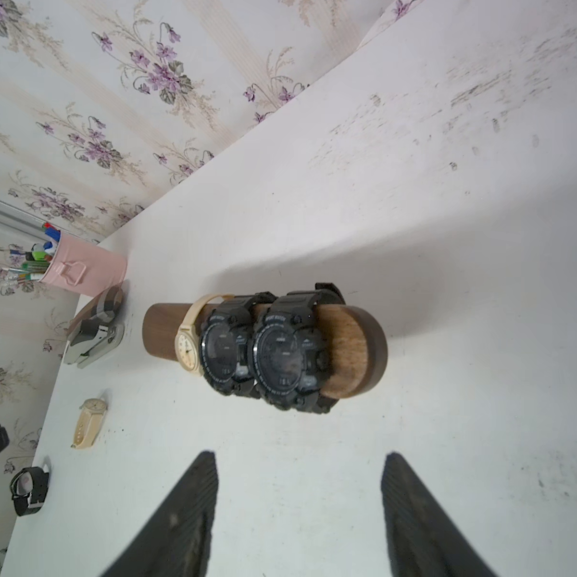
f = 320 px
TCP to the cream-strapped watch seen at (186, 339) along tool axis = 15 cm
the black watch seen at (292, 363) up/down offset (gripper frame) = 3 cm down
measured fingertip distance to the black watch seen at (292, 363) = 9 cm
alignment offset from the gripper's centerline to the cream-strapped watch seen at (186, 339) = 9 cm to the left, then 6 cm down
